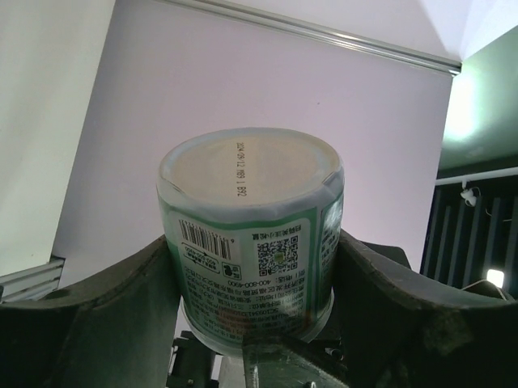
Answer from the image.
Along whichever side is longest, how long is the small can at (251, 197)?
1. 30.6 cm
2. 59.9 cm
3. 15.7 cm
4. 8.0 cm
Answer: 4
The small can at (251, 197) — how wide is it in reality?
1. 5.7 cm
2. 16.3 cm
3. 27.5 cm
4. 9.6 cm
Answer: 1
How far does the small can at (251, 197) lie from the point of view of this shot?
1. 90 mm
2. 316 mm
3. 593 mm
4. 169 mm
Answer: 1
